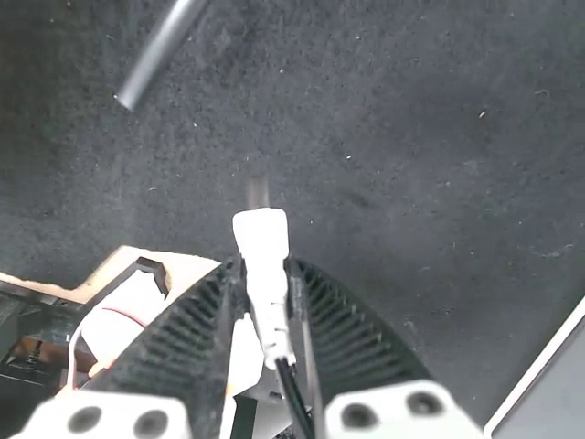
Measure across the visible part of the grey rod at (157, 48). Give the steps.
Physical size: about 1.0 cm
Edges: (148, 42), (170, 56)
Size in the image = sqrt((170 - 148)^2 + (56 - 42)^2) = 26 px
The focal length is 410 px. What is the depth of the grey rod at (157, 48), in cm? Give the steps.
Distance = focal length * physical size / size in the image = 410 * 1.0 / 26 = 15.8 cm
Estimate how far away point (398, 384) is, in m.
0.082
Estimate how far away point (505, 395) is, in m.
0.263
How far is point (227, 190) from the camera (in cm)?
20.5
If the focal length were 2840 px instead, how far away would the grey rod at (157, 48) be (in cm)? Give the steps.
Distance = focal length * physical size / size in the image = 2840 * 1.0 / 26 = 109.2 cm
